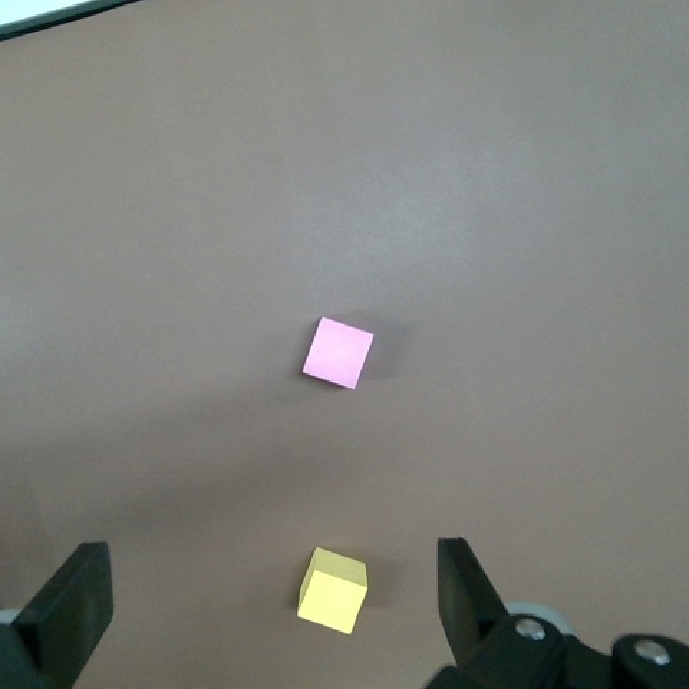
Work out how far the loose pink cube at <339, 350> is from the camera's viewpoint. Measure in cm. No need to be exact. The depth is 59cm.
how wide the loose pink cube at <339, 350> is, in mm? Best guess: 63mm.
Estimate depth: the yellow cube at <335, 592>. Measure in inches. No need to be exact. It's about 24in away.
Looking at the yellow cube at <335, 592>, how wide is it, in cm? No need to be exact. Somewhere near 7cm.
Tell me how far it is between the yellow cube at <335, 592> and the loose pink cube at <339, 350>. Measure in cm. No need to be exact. Just about 27cm.
